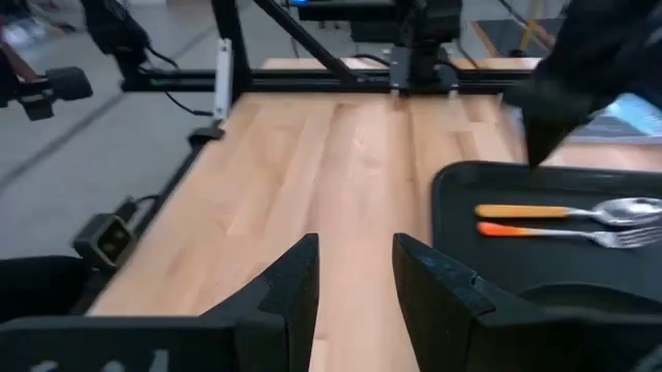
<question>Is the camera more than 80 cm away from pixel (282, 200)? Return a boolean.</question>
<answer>false</answer>
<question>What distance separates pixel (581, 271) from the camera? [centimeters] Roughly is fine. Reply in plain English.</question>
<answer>The camera is 33 cm from pixel (581, 271).</answer>
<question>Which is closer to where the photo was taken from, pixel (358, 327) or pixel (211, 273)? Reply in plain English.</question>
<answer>Pixel (358, 327) is closest.</answer>
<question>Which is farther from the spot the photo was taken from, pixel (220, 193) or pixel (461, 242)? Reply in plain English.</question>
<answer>It's pixel (220, 193).</answer>
